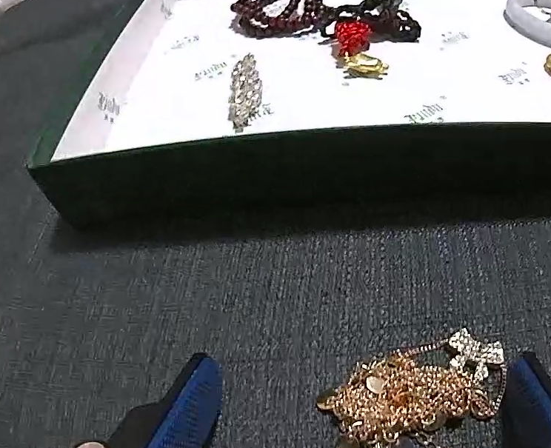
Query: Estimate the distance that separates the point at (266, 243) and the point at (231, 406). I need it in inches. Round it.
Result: 2in
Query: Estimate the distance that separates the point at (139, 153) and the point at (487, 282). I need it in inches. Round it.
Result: 4in
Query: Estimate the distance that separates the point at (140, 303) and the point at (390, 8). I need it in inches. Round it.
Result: 8in
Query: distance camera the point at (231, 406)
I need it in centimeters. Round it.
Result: 12cm
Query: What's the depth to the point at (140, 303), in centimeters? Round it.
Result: 14cm
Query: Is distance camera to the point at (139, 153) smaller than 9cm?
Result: No
